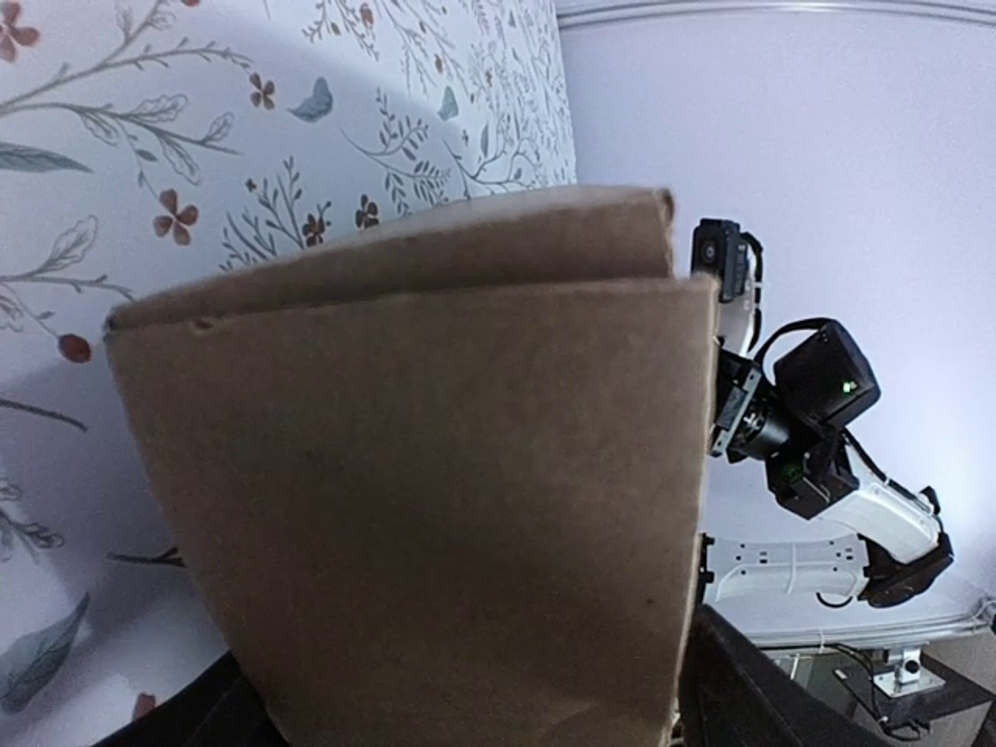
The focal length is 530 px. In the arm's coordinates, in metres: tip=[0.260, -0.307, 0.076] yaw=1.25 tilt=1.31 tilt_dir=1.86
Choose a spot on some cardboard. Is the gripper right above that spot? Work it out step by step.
Cardboard: pixel (420, 434)
Going straight down, the gripper lands at: (214, 583)
Offset right in the picture ≈ -0.047 m (measured parallel to the ground, though from here the point appears right of the landing spot)
Offset up in the picture ≈ 0.038 m
Picture right, in the arm's axes = (cos(yaw), sin(yaw)) = (cos(1.25), sin(1.25)) = (0.315, 0.949)
Picture up, in the arm's axes = (-sin(yaw), cos(yaw)) = (-0.949, 0.315)
Move = offset right * picture right + offset up * picture up = -0.047 * (0.315, 0.949) + 0.038 * (-0.949, 0.315) = (-0.051, -0.033) m
New position = tip + move = (0.260, -0.307) + (-0.051, -0.033) = (0.209, -0.340) m
Distance to move = sqrt((-0.051)^2 + (-0.033)^2) = 0.061 m
Lined up (within 0.02 m)? 0.061 >= 0.02, so no
